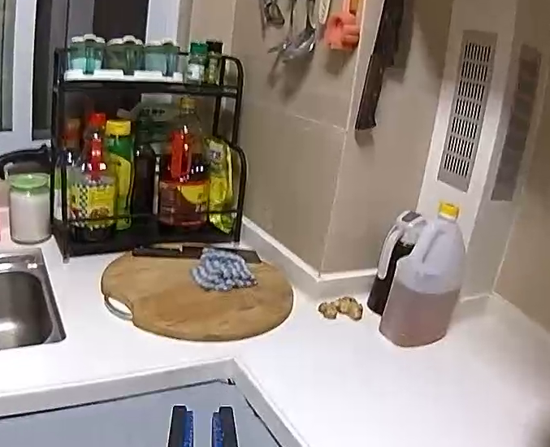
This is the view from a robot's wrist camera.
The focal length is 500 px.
Pixel column 42, row 241 and pixel column 500, row 161: which is further from the camera? pixel column 42, row 241
what is the distance from camera to pixel column 143, row 241 minus the distance to pixel column 45, row 388
(in millimetres) 444 mm
What's the camera depth reading for pixel column 240, row 40? (in millimetres) 1099 mm
